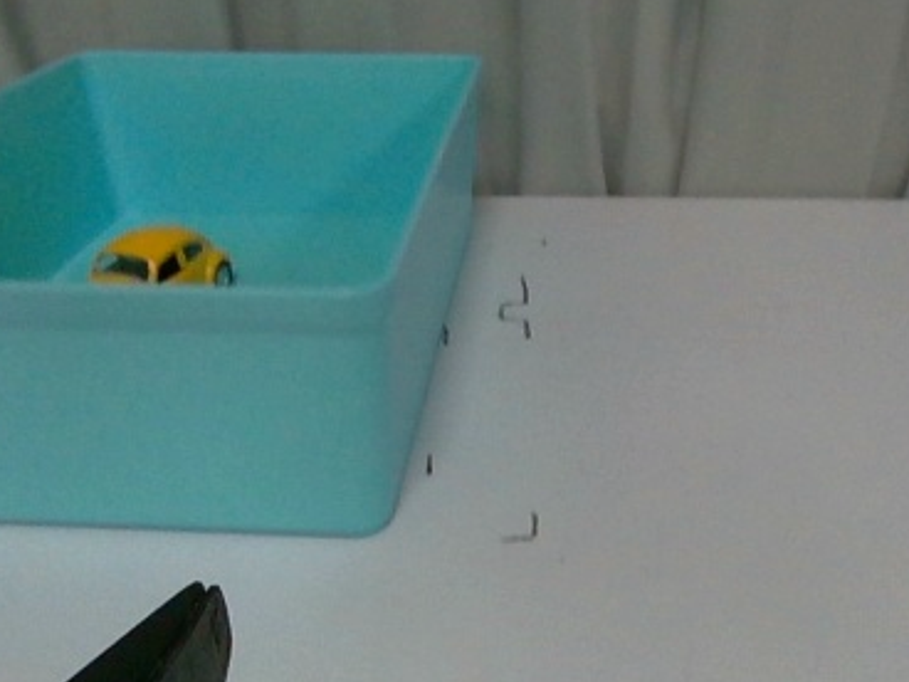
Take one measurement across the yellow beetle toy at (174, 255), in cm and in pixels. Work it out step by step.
Actual size ≈ 6.7 cm
Edges: (97, 255), (228, 255)
Apparent size = 228 - 97 = 131 px
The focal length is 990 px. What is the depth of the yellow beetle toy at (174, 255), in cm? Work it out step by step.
Distance from the camera = focal length · actual size / apparent size = 990 · 6.7 / 131 = 50.6 cm
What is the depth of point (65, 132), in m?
0.573
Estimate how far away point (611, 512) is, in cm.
39.7
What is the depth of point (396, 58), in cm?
56.7
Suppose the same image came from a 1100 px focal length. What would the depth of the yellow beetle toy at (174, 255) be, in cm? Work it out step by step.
Distance from the camera = focal length · actual size / apparent size = 1100 · 6.7 / 131 = 56.3 cm
